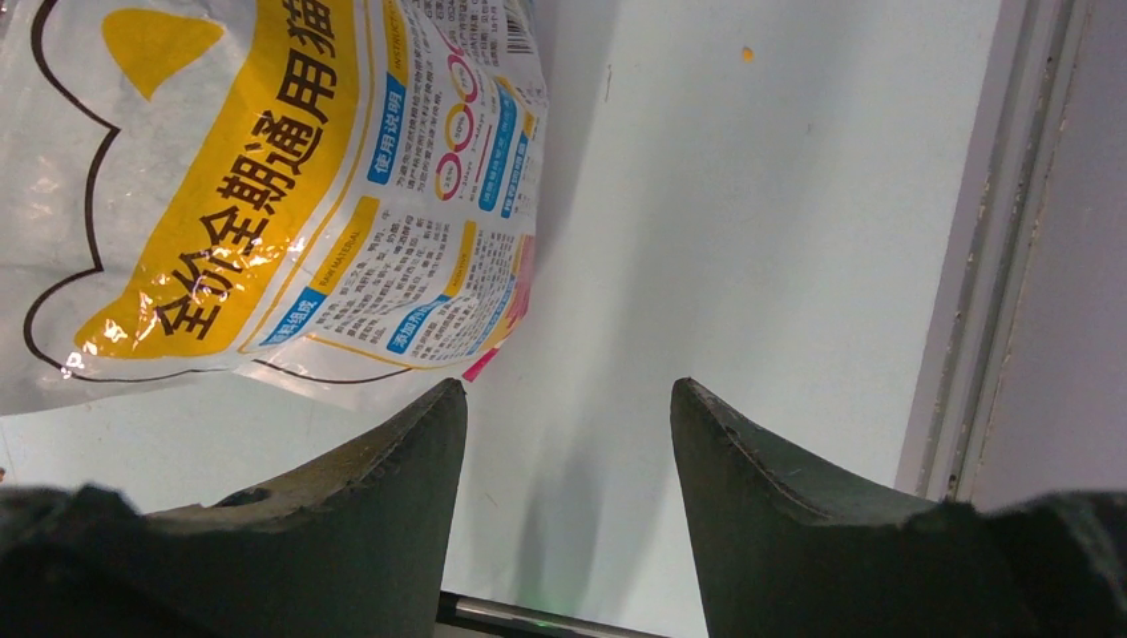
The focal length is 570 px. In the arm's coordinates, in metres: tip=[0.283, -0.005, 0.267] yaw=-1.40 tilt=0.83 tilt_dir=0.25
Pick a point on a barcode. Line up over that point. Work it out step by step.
Barcode: at (518, 45)
Going straight down, the gripper lands at: (602, 323)
Gap right in the picture ≈ -0.034 m
Gap up in the picture ≈ 0.142 m
Picture right, in the arm's axes = (cos(yaw), sin(yaw)) = (cos(-1.40), sin(-1.40)) = (0.170, -0.985)
Picture up, in the arm's axes = (-sin(yaw), cos(yaw)) = (0.985, 0.170)
Move = gap right × picture right + gap up × picture up = -0.034 × (0.170, -0.985) + 0.142 × (0.985, 0.170) = (0.134, 0.058) m
New position = tip + move = (0.283, -0.005) + (0.134, 0.058) = (0.417, 0.053) m
Length of the move = √(0.134² + 0.058²) = 0.146 m
Lined up before moving (within 0.02 m)? 0.146 ≥ 0.02, so no
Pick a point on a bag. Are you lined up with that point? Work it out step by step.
Bag: at (271, 153)
Going straight down, the gripper lands at: (602, 323)
Gap right in the picture ≈ -0.081 m
Gap up in the picture ≈ 0.065 m
Picture right, in the arm's axes = (cos(yaw), sin(yaw)) = (cos(-1.40), sin(-1.40)) = (0.170, -0.985)
Picture up, in the arm's axes = (-sin(yaw), cos(yaw)) = (0.985, 0.170)
Move = gap right × picture right + gap up × picture up = -0.081 × (0.170, -0.985) + 0.065 × (0.985, 0.170) = (0.050, 0.091) m
New position = tip + move = (0.283, -0.005) + (0.050, 0.091) = (0.333, 0.086) m
Length of the move = √(0.050² + 0.091²) = 0.104 m
Lined up (within 0.02 m)? 0.104 ≥ 0.02, so no
